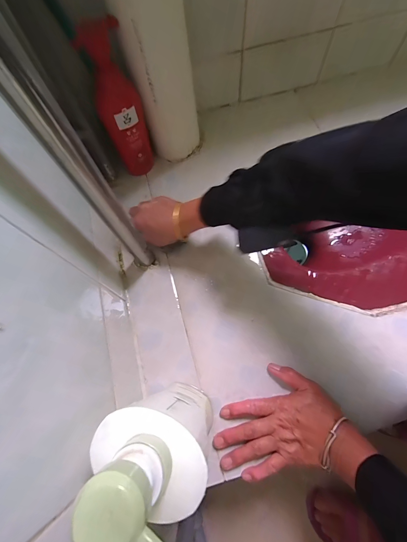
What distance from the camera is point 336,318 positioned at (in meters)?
0.40

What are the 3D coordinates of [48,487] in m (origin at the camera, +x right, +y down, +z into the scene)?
(-0.099, 0.139, 0.156)

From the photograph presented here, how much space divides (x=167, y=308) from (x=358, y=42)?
2.517 ft

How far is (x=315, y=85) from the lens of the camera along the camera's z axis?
61.1cm

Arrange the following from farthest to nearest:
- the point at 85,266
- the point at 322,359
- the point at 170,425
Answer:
the point at 322,359
the point at 85,266
the point at 170,425

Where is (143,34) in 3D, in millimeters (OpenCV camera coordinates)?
(-83, -327, 336)

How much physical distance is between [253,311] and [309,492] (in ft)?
1.25

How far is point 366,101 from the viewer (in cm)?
72.7

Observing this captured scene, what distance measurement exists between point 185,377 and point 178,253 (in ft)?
0.70

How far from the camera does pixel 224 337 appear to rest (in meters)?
0.40

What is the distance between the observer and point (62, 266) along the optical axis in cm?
23.6

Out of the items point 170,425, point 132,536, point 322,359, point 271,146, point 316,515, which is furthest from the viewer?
point 271,146

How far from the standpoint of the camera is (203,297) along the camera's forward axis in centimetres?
42.0

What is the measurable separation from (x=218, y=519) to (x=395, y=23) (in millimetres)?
1105

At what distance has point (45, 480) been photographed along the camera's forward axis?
0.509 feet

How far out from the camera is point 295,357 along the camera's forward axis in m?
0.38

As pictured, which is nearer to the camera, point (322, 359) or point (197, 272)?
point (322, 359)

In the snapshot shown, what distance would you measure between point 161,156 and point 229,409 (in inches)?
19.66

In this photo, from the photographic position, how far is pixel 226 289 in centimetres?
42.5

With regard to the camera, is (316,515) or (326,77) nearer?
(316,515)

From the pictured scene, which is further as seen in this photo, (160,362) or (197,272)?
(197,272)

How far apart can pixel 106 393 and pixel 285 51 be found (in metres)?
0.74

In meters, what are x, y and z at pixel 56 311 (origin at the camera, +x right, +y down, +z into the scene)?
(-0.127, 0.035, 0.211)
